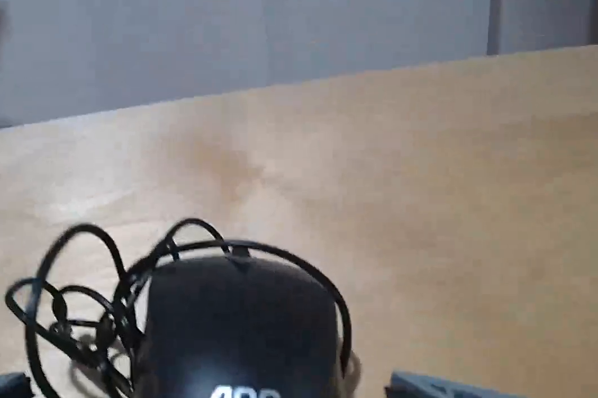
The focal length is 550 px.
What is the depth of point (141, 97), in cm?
143.5
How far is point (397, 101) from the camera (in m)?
0.376
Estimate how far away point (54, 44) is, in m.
1.347
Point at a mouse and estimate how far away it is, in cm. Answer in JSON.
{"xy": [237, 356], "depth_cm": 12.8}
